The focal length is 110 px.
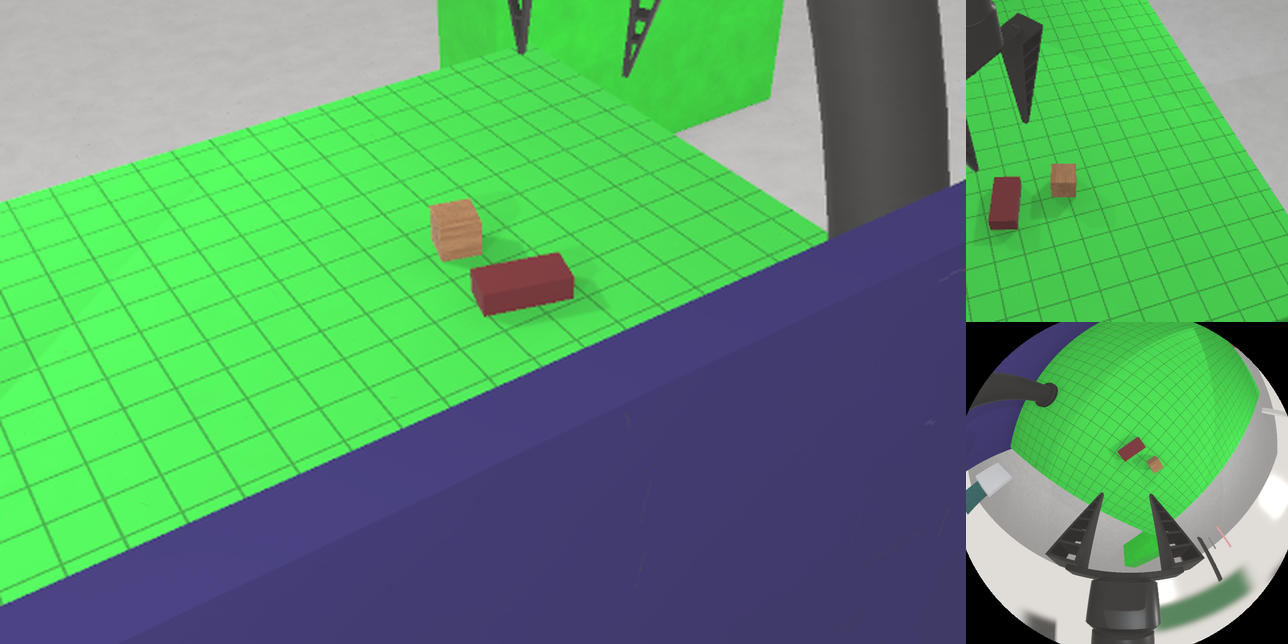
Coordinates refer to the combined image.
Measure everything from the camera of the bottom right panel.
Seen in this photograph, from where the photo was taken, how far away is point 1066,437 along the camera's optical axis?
291 mm

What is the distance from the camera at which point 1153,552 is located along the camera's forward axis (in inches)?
47.35

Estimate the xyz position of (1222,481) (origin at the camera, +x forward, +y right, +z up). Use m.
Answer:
(1.302, 1.569, 0.024)

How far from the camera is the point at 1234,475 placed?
50.26 inches

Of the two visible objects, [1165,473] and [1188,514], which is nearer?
[1165,473]

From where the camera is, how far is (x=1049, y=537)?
1.670 m

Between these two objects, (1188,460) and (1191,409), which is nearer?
(1191,409)

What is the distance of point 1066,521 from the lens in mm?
1442

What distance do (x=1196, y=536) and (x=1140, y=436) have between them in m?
2.681

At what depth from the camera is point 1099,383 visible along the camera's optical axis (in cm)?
22.0

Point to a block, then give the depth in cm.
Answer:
[1131,449], 30.7 cm

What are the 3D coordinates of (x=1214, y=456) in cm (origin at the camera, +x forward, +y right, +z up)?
(35.2, 37.5, 11.3)

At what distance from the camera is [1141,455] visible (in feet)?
1.112

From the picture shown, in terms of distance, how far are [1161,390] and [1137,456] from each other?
239mm

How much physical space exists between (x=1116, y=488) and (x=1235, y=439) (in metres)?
0.630

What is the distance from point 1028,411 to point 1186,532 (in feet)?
8.436

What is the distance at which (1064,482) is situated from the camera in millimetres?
364

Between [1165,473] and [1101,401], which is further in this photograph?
[1165,473]
